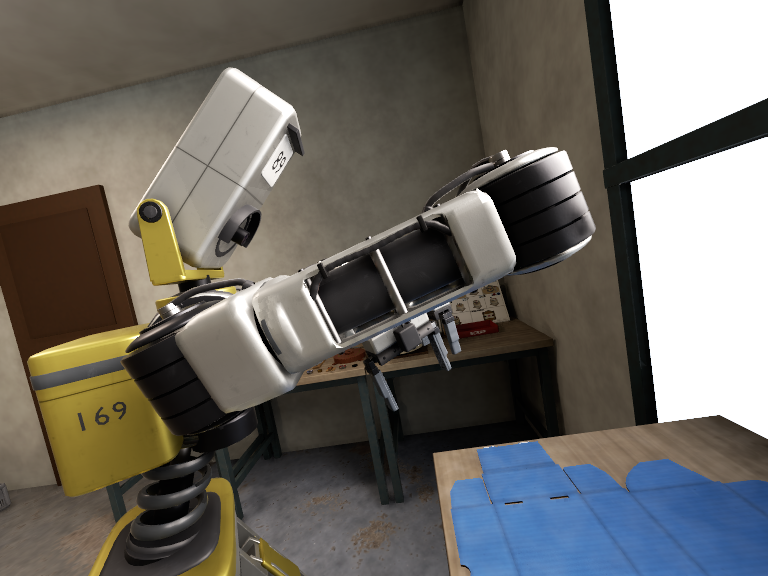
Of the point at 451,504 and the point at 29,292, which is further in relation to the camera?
the point at 29,292

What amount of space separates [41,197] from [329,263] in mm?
3024

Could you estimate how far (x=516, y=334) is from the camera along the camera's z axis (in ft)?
5.18

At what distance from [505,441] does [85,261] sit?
2972 millimetres

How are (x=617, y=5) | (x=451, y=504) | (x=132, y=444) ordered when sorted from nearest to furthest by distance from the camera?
(x=132, y=444)
(x=451, y=504)
(x=617, y=5)

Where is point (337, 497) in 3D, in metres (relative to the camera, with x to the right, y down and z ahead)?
(-0.248, 1.119, 1.711)

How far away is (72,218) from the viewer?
2.15 metres

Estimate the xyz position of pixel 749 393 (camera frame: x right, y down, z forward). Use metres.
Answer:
(0.680, 0.196, 0.596)

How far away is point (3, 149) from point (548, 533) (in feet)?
11.61

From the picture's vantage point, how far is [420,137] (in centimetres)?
199.2

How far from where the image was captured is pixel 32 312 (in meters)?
2.23

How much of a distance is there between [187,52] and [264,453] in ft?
8.39

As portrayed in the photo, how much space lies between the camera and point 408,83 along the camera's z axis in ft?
6.45

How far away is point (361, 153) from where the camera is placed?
2025 mm

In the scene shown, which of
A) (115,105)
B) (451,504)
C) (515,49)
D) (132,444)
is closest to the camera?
(132,444)

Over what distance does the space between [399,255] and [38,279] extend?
3090mm

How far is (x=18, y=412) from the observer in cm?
236.0

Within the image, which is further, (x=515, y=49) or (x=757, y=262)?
(x=515, y=49)

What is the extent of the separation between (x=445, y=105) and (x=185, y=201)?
6.431 ft

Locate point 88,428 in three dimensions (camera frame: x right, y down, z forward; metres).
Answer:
(-0.323, 0.153, 0.350)

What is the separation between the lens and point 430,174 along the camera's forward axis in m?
2.01

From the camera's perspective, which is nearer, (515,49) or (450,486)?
(450,486)

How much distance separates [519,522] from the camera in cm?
46.9
